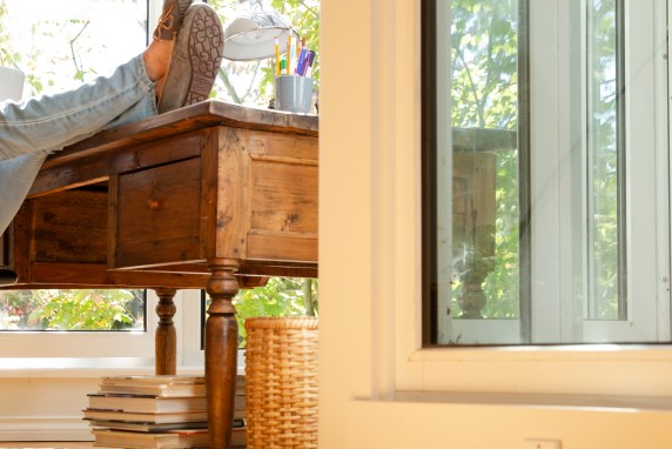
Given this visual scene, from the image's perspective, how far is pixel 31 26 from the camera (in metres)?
4.51

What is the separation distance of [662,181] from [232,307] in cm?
89

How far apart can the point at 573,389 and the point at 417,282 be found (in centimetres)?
35

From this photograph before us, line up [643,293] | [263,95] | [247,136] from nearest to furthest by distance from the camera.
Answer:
[643,293], [247,136], [263,95]

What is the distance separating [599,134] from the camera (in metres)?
1.96

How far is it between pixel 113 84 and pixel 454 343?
979 mm

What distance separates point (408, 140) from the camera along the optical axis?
6.51ft

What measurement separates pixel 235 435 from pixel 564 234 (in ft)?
3.31

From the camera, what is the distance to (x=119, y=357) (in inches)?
174

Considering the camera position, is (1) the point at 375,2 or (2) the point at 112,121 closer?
(1) the point at 375,2

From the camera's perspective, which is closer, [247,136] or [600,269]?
[600,269]

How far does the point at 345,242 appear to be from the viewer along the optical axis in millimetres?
2022

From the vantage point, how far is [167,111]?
2.51 metres

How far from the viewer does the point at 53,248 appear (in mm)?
3151

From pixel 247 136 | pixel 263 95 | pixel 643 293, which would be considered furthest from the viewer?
pixel 263 95

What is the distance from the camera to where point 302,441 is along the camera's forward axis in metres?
2.30

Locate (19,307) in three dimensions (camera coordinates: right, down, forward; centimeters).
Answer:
(-112, 29, 439)

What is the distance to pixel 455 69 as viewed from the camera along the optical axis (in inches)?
79.0

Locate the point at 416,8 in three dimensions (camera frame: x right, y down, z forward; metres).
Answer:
(0.13, -0.34, 2.01)

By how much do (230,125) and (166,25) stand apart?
278mm

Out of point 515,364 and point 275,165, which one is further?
point 275,165

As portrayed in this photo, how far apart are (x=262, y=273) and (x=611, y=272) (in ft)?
2.98

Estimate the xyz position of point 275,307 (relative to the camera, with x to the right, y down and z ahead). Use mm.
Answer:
(-216, 296, 4448)
